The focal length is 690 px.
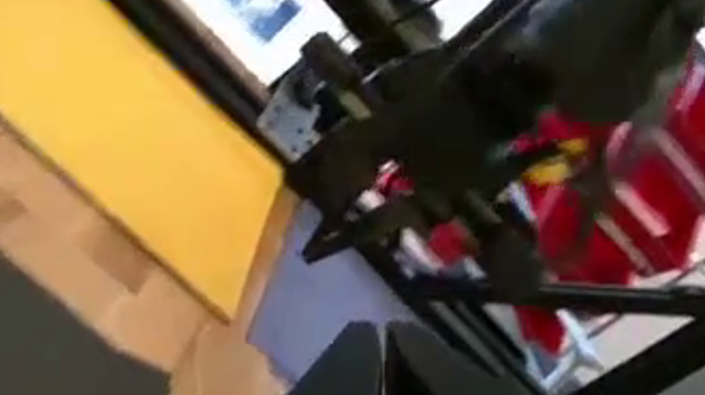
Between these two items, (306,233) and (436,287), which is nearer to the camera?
(306,233)

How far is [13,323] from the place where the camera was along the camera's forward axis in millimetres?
281

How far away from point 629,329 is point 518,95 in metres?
2.618

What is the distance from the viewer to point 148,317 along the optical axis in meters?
0.356

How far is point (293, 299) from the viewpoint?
497 millimetres

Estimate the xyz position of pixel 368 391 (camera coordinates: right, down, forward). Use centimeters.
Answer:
(0.2, 2.1, 7.3)

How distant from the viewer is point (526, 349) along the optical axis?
80.4cm

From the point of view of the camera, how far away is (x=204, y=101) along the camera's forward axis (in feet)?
1.954

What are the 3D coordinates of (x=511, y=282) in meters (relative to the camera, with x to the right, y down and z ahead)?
(0.089, 0.049, 0.396)

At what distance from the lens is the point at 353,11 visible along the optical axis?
95.0cm

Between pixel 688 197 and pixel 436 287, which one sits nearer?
pixel 436 287

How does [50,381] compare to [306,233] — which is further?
[306,233]

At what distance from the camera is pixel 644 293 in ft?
2.205

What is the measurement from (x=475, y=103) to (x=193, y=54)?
0.315 m

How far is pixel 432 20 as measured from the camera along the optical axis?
3.343 ft

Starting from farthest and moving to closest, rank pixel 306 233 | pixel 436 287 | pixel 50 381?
pixel 436 287 > pixel 306 233 > pixel 50 381

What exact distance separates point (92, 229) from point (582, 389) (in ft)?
1.790

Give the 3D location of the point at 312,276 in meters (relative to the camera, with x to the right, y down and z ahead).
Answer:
(-0.032, 0.063, 0.544)

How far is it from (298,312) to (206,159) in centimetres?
13.9

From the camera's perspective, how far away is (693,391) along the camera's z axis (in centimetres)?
201.3

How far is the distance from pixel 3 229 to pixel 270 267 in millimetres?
217

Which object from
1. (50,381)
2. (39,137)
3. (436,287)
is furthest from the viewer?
(436,287)

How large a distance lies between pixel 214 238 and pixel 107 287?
0.124m
